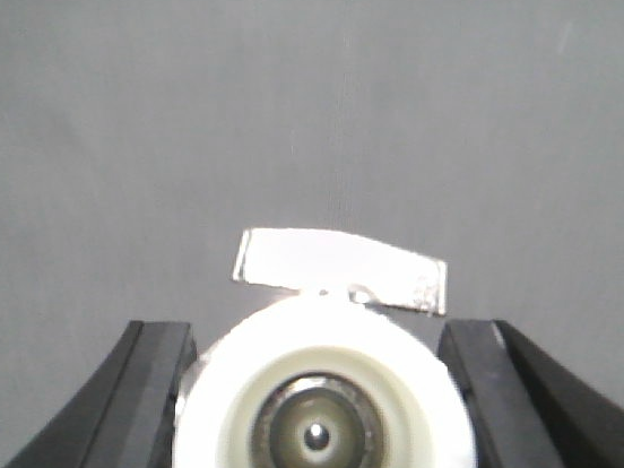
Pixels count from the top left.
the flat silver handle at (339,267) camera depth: 315 mm
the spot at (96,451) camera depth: 82 mm
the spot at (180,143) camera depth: 523 mm
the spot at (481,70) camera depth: 609 mm
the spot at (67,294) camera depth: 427 mm
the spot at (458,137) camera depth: 550 mm
